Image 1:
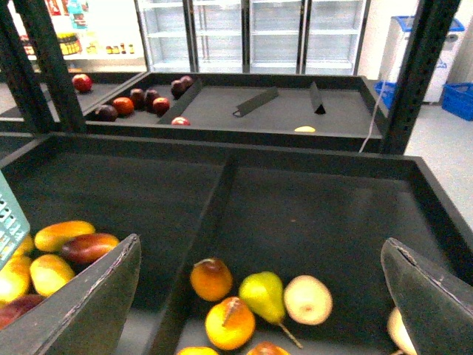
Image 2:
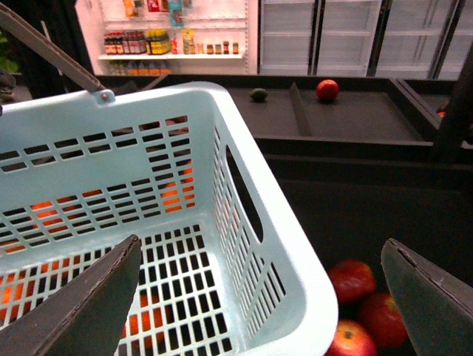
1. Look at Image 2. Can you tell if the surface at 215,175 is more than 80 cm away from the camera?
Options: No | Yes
No
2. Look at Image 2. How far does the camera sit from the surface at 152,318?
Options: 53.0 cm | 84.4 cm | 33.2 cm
33.2 cm
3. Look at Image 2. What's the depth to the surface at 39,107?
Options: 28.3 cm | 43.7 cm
28.3 cm
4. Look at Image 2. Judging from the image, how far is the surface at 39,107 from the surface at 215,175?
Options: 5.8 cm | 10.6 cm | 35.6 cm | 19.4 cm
19.4 cm
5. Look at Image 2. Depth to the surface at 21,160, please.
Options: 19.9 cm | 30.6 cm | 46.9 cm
30.6 cm
